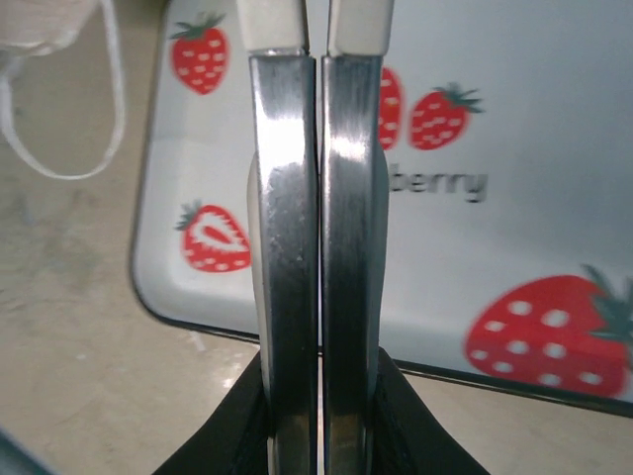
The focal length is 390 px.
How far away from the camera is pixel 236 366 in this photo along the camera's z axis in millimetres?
256

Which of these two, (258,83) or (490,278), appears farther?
(490,278)

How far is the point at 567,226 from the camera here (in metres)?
0.194

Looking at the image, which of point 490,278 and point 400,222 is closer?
point 490,278

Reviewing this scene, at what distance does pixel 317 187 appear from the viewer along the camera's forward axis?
7.0 centimetres

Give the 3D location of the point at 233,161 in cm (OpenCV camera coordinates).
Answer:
(-5.7, -5.1, 26.8)

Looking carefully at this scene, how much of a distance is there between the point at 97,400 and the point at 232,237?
0.566 feet

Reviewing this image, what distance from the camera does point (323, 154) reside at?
6.7 cm

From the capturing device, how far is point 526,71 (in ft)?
0.679

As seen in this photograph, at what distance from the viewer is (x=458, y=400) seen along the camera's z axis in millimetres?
207

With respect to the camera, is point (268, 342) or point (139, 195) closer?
point (268, 342)

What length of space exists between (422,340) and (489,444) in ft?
0.202

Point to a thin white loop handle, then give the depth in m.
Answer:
(60, 149), 0.338 m

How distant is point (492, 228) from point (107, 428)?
30.6cm

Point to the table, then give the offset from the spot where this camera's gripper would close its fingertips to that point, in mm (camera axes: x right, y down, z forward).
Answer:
[79, 335], offset (-193, 49, 214)

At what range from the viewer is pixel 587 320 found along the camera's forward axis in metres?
0.187

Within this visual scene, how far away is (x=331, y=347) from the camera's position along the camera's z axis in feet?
0.249

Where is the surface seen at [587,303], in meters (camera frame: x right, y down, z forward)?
(0.132, 0.033, 0.188)

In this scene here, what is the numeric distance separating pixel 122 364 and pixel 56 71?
26.9 centimetres
